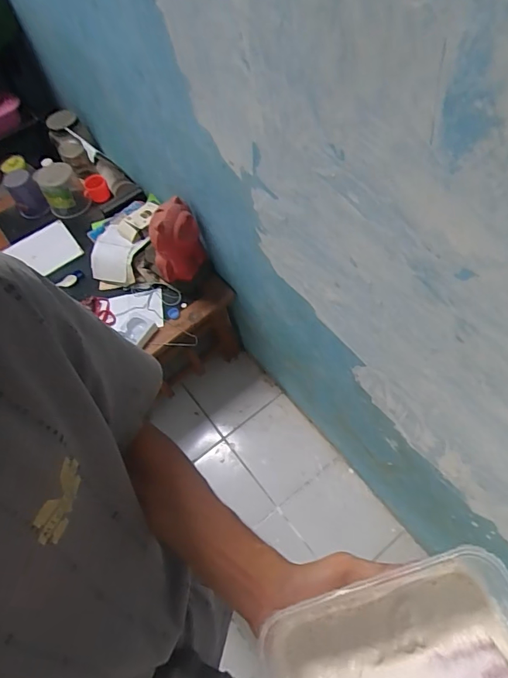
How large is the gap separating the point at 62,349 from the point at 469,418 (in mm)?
671

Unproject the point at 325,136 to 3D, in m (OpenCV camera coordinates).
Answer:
(0.097, -0.278, 0.600)

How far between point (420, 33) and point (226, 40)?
373mm

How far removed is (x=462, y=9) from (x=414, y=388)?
61.2 centimetres

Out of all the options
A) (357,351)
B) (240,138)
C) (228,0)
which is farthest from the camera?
(357,351)

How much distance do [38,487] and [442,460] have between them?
0.849m

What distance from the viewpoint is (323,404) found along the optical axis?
1377 mm

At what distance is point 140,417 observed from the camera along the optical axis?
18.14 inches

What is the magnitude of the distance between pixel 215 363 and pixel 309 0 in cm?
137.6

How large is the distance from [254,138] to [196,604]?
28.46 inches

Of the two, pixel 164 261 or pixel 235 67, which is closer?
pixel 235 67

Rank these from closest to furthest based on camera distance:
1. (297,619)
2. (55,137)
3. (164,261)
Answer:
(297,619), (164,261), (55,137)

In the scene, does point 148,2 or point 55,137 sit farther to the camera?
point 55,137

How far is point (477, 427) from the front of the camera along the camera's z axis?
28.86 inches

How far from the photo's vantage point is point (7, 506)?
25.3 centimetres

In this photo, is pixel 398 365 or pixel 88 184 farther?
pixel 88 184

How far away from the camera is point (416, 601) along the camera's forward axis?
1.065ft

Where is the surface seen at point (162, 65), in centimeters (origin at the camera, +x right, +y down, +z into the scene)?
(-18.7, -55.7, 89.4)

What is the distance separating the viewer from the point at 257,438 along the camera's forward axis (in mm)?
1643

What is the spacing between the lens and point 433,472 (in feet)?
3.233

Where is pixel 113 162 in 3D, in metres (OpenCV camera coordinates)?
(-0.503, -0.631, 1.567)

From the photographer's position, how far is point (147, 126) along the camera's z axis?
1.183m

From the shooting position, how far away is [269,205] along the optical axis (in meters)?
0.871
